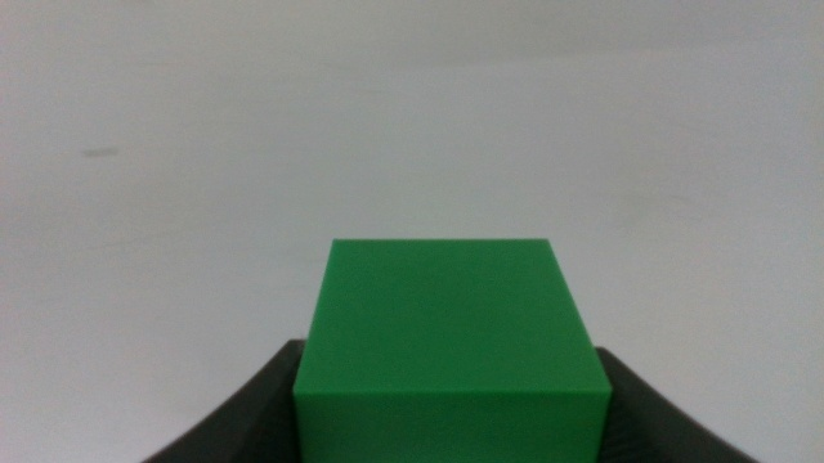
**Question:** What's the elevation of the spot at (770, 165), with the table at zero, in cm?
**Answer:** approximately 0.0 centimetres

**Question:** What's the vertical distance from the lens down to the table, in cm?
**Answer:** approximately 23.4 centimetres

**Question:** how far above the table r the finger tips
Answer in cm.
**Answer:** approximately 12.6 centimetres

